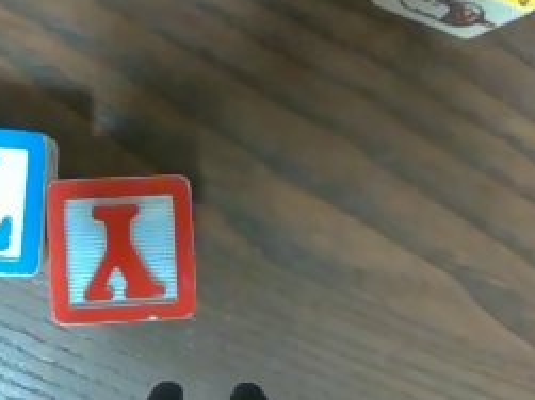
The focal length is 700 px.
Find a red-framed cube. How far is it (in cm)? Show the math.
Location: (122, 239)
Opposite edges: (50, 253), (193, 247)
Size in the image = √((193 − 50)² + (253 − 247)²) = 143 px
Physical size ≈ 2.9 cm
Depth = focal length × physical size ÷ size in the image = 700 × 2.9 ÷ 143 = 14.2 cm
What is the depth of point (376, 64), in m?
0.182
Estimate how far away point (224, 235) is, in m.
0.177
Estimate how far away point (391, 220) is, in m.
0.182
